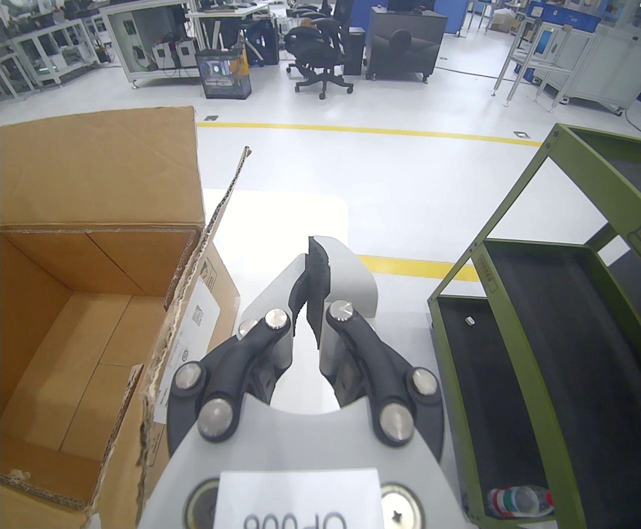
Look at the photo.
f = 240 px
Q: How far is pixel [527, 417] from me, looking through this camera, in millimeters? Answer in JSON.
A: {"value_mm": 654}
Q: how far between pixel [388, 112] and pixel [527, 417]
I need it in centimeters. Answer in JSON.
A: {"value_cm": 247.8}
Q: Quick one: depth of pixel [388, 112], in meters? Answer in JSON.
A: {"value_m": 2.273}
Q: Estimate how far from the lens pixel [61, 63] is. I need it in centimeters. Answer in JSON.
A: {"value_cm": 320.5}
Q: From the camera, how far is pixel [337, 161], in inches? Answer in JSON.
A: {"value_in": 70.2}
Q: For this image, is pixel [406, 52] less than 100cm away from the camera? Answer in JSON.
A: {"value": false}
